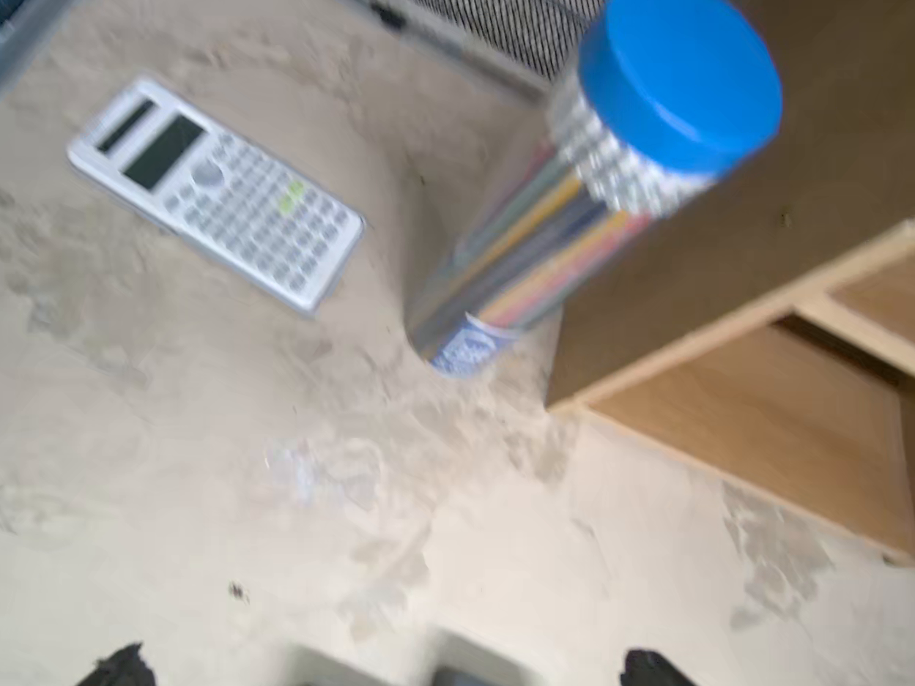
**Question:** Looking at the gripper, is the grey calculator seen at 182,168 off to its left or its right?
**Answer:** Left.

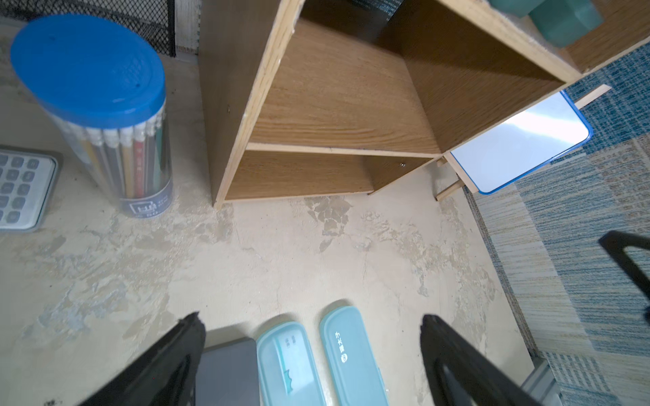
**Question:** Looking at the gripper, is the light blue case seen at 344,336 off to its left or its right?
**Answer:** Right.

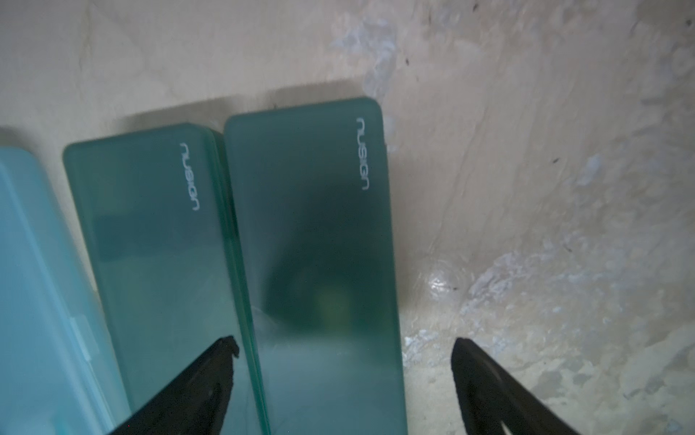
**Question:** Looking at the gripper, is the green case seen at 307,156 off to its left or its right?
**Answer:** Left.

